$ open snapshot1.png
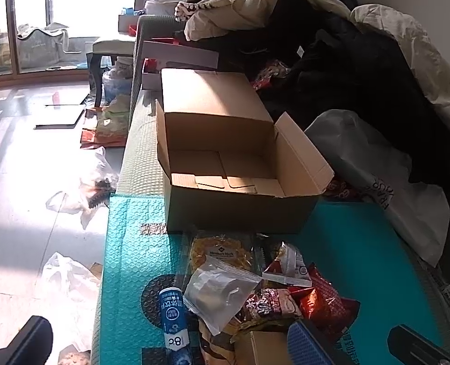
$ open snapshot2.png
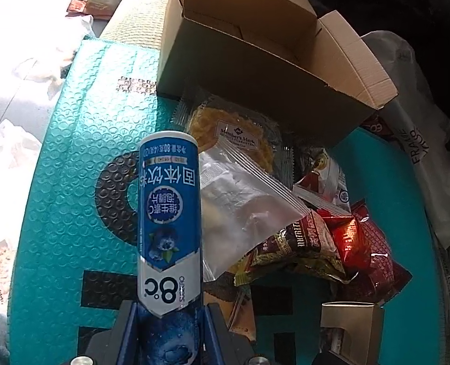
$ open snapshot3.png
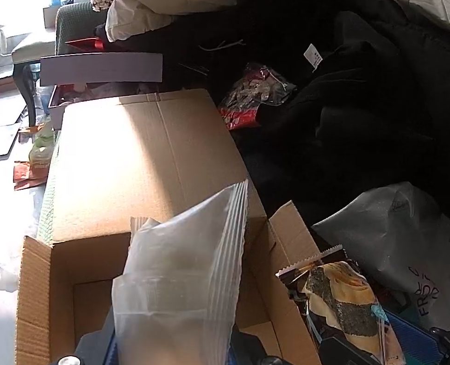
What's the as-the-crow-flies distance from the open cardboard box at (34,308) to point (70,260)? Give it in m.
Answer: 0.087 metres
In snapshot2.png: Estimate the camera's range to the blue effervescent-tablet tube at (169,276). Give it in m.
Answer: 0.101 metres
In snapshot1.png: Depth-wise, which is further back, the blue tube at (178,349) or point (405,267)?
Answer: point (405,267)
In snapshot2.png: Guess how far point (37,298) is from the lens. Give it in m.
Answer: 0.137 metres
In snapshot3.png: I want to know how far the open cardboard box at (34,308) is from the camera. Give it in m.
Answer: 0.170 metres
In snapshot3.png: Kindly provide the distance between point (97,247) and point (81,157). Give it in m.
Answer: 0.119 metres
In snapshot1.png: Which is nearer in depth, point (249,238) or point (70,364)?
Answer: point (249,238)
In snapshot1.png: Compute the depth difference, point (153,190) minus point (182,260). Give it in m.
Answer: 0.122 metres
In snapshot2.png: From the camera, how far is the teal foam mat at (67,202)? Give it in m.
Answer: 0.175 metres
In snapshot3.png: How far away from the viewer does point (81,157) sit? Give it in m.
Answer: 0.309 metres
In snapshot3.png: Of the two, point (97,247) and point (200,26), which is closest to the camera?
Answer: point (97,247)
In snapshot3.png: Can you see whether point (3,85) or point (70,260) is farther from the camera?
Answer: point (3,85)
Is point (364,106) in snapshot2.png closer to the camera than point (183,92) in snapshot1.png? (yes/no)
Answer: yes
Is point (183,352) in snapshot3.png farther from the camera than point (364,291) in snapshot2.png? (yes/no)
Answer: no
